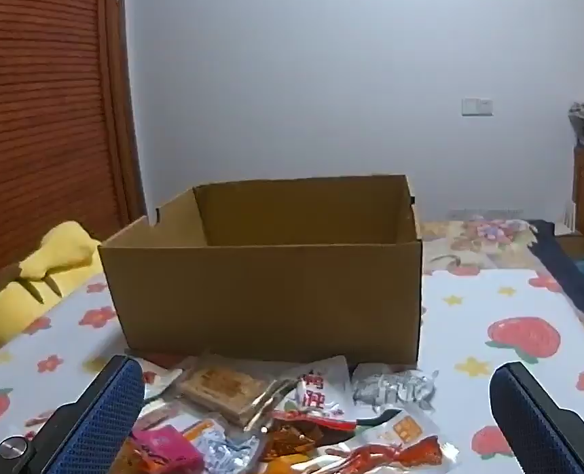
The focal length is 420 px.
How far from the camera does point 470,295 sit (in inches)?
18.28

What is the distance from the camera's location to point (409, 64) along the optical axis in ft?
6.556

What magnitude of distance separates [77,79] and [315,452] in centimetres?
132.1

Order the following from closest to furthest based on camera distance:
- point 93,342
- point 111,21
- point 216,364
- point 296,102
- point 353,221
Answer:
1. point 216,364
2. point 93,342
3. point 353,221
4. point 111,21
5. point 296,102

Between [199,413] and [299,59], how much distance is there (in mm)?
2098

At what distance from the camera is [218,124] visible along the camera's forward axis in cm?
232.5

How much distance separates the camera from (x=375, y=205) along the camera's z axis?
55.2 cm

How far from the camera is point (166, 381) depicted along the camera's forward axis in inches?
13.83

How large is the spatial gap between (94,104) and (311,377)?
1291mm

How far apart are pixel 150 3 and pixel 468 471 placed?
2677 mm

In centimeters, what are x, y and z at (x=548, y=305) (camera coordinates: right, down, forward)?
(29.3, 7.9, 41.1)

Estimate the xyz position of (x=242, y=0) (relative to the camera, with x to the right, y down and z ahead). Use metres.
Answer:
(-0.295, -1.316, 2.056)

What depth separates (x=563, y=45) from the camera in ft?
5.735

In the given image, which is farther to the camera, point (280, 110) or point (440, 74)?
point (280, 110)

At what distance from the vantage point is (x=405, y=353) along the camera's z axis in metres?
0.360

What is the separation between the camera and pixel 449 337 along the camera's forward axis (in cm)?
39.5

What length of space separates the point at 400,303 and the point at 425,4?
2.079 meters

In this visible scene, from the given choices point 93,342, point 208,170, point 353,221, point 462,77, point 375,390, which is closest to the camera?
point 375,390

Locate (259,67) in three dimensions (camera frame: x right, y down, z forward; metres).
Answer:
(-0.186, -0.930, 2.166)

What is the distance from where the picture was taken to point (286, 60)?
6.974 ft

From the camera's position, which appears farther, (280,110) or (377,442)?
(280,110)

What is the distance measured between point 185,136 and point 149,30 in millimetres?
716

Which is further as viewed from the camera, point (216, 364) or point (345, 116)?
point (345, 116)
